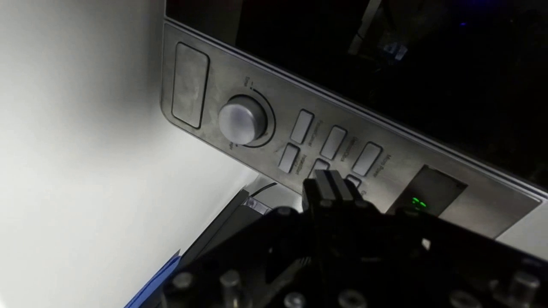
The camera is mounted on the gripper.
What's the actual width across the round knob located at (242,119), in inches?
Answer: Measured across, the round knob located at (242,119) comes to 1.2 inches.
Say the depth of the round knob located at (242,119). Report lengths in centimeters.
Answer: The round knob located at (242,119) has a depth from the camera of 19.2 centimeters.
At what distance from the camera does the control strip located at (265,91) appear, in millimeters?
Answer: Measured from the camera, the control strip located at (265,91) is 187 millimeters away.
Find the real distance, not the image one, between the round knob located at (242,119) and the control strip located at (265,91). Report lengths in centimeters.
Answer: A straight line from the round knob located at (242,119) to the control strip located at (265,91) would be 2.2 centimeters long.
